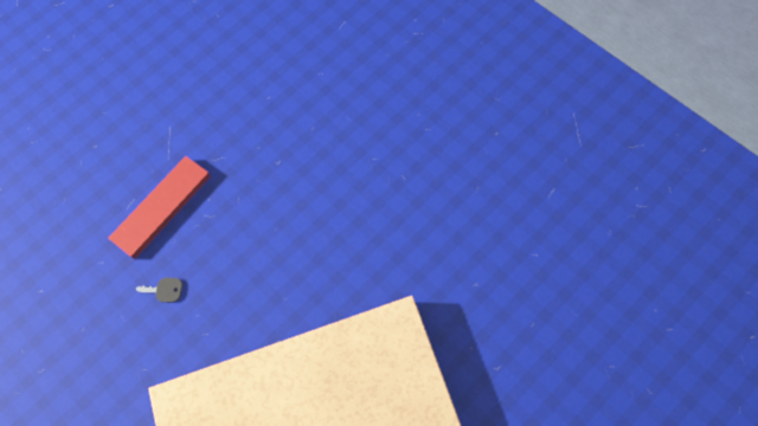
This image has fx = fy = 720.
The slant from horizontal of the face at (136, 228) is 0 degrees.
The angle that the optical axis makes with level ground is 67 degrees.
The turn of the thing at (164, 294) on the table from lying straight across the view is 4 degrees.
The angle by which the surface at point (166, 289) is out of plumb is 90 degrees.
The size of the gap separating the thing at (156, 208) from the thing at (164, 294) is 0.03 m.
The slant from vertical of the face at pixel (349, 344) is 90 degrees.
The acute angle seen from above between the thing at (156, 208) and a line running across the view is 52 degrees.
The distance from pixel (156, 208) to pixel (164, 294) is 0.08 m.
